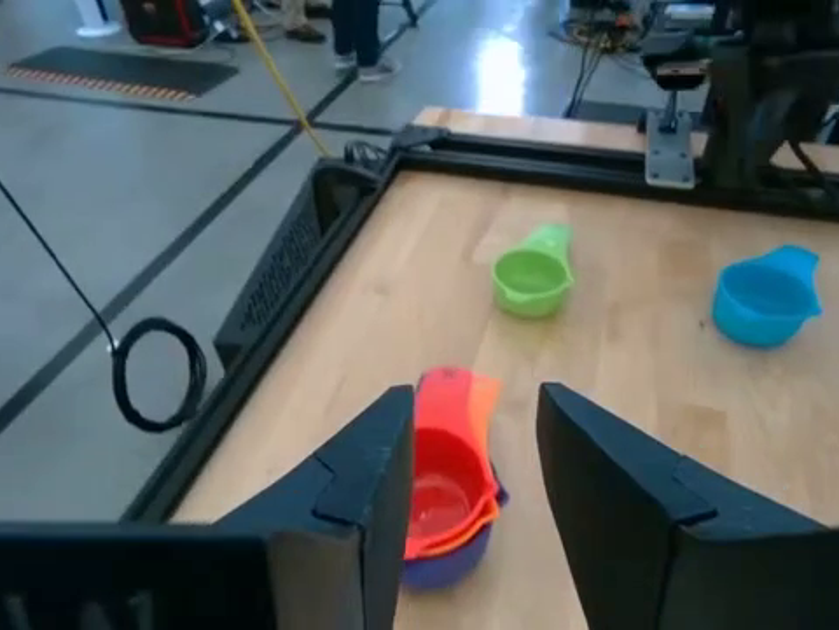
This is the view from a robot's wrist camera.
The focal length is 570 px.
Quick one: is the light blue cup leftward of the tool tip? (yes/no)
No.
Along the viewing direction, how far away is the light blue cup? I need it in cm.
46.3 centimetres.
